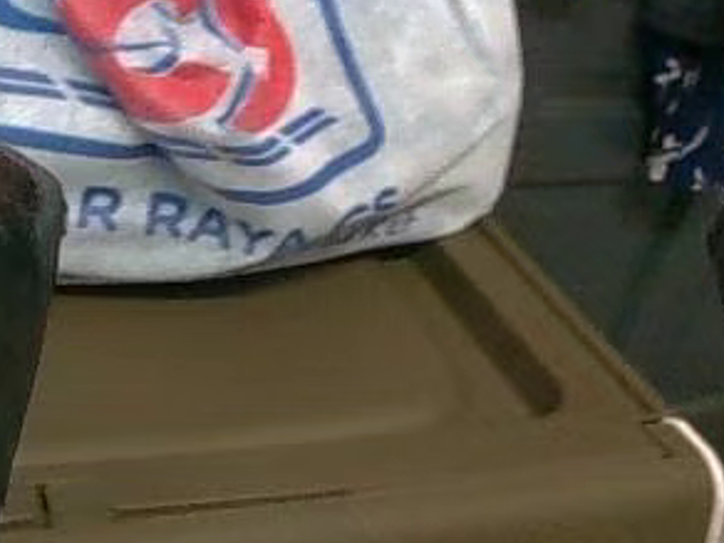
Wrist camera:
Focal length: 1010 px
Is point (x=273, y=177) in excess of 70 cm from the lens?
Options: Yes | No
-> No
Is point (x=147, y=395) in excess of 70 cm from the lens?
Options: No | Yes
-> No
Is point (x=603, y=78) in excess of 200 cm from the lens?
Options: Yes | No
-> No
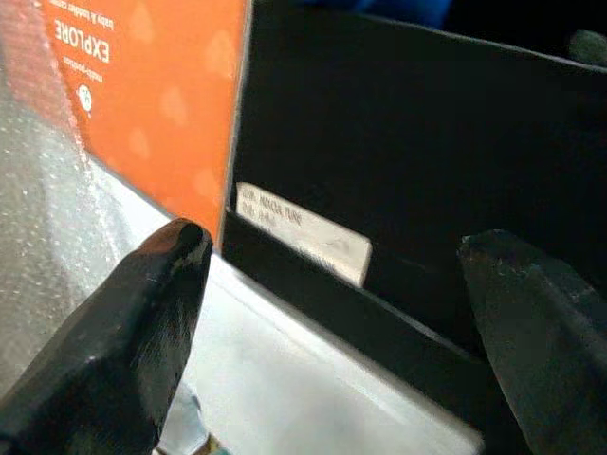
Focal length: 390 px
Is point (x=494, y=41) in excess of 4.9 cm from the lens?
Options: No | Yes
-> Yes
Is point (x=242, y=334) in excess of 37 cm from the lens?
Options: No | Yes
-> No
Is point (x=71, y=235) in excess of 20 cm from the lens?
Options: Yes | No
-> Yes
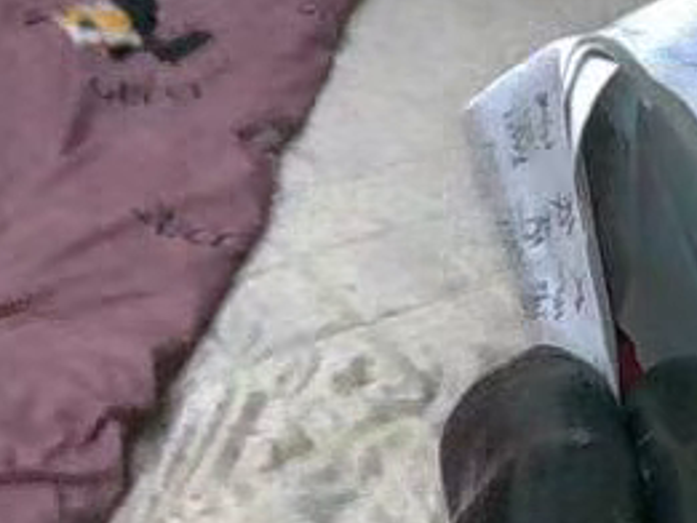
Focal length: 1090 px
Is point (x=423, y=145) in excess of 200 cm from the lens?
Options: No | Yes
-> No
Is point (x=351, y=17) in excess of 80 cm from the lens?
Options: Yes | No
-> Yes
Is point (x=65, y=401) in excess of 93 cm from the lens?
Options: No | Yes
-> No
